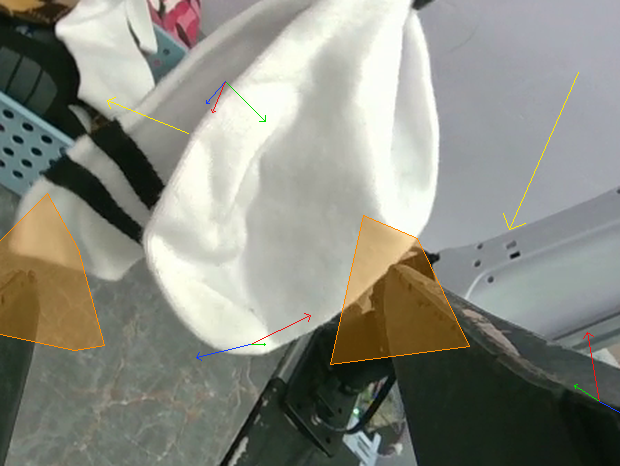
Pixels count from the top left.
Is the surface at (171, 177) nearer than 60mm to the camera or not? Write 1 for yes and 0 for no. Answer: 0
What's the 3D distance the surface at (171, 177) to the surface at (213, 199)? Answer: 13mm.
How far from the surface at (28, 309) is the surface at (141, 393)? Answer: 320mm.
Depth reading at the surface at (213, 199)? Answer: 159mm.
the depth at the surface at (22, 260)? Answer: 405mm.
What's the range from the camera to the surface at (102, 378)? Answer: 410mm.
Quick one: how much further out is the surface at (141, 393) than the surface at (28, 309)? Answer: 298mm.
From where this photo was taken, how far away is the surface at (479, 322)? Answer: 109mm.
